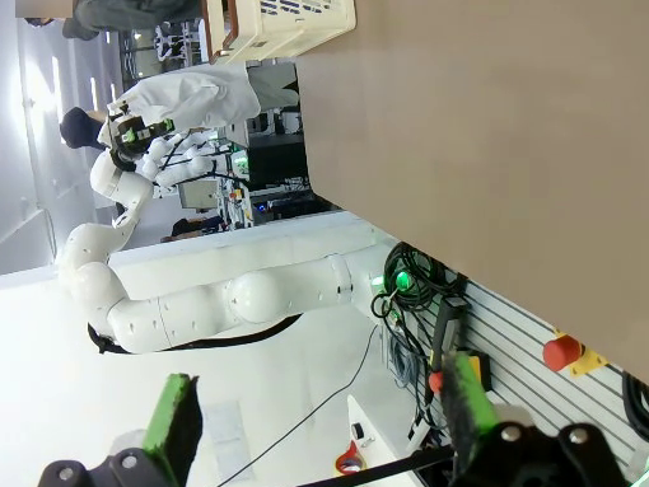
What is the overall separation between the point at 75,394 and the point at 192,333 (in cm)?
129.7

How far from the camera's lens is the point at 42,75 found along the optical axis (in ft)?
12.10

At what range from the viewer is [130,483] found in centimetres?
8.9

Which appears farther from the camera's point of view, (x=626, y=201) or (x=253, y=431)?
(x=253, y=431)

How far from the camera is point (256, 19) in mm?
640

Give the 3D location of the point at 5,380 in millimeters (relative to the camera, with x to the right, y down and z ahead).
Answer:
(-1427, 610, 1636)

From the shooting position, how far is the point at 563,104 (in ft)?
1.14

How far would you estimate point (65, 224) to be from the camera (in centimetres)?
398.3

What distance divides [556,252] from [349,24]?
0.51 meters

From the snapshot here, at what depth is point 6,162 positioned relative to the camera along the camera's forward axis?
2888 mm

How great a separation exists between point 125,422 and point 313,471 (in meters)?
1.07

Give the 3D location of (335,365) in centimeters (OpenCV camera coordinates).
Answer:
(5.3, 59.7, 218.7)

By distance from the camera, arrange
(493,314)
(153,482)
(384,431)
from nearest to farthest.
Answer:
(153,482) < (493,314) < (384,431)

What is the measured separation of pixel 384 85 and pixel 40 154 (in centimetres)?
398.8

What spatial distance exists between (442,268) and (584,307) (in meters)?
0.49

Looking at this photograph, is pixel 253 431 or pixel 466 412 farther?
pixel 253 431

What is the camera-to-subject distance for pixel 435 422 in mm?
960

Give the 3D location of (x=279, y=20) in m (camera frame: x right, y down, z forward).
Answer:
(-0.070, -0.347, 0.655)

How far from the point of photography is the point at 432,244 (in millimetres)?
621

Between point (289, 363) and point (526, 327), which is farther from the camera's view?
point (289, 363)

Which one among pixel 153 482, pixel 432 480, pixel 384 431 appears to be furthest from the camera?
pixel 384 431

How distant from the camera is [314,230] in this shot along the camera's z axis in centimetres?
199.7

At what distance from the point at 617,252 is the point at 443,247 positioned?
0.921ft
